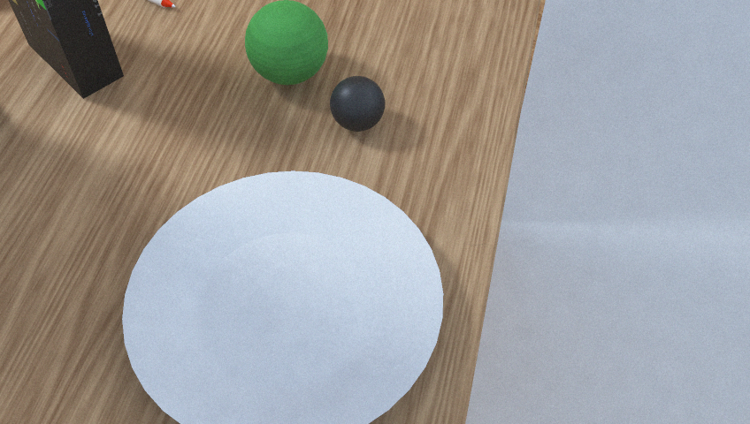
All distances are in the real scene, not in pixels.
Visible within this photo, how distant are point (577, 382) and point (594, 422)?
63 mm

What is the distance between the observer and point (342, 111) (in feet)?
1.951

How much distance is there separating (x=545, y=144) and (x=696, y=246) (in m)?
0.313

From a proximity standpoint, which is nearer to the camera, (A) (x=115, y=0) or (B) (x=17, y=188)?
(B) (x=17, y=188)

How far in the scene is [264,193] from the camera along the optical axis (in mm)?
567

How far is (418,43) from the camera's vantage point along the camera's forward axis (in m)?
0.684

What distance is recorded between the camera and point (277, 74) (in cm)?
61.8

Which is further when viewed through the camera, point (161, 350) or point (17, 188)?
point (17, 188)

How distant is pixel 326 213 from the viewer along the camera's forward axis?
1.845ft

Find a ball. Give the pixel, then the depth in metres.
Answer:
(286, 42), 0.602 metres

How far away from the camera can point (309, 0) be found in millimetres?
717

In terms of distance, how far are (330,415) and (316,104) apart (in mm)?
270

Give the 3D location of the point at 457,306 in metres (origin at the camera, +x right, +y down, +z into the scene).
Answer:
(0.056, 0.063, 0.530)

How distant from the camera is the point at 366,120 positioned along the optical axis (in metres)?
0.597

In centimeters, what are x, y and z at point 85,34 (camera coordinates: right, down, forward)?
(-22.2, -13.6, 60.5)

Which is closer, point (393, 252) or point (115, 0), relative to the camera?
point (393, 252)

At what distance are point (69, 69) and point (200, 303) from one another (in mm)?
232

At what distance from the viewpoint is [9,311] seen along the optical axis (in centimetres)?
52.6
